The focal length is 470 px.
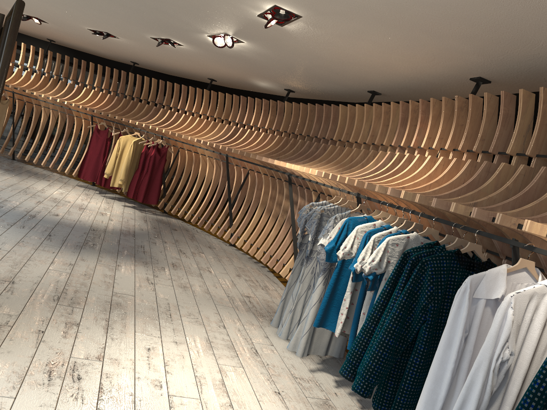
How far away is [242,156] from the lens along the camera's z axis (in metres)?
7.65

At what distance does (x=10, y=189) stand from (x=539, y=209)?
708 cm

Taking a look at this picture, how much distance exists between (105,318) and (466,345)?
8.39 feet

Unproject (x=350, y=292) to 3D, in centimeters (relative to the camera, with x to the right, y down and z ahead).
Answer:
(57, 70, 348)

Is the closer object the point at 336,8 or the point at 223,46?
the point at 336,8

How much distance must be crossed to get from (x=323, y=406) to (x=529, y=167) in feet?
7.16

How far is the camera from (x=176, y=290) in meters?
4.75

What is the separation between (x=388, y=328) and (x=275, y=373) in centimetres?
120

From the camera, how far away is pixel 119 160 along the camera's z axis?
29.3 ft

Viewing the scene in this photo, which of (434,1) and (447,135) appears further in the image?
(447,135)

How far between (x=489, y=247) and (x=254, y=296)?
276 centimetres

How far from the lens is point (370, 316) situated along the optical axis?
2.82 meters

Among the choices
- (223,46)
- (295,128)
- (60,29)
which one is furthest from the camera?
(60,29)

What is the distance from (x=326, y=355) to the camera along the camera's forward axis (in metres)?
4.15

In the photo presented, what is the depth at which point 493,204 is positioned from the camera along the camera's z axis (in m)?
3.28

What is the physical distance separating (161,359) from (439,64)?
3412 millimetres

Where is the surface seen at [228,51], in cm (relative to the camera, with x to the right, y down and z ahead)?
(-61, -196, 637)

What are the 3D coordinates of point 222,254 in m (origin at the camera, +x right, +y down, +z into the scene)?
(-0.76, 0.86, 7.02)

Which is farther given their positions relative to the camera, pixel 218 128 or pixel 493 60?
pixel 218 128

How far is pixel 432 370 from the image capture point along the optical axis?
2.30m

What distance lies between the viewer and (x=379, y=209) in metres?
4.69

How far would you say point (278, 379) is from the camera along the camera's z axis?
11.2 feet

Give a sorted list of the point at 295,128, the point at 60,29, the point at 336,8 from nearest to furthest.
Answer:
the point at 336,8 < the point at 295,128 < the point at 60,29
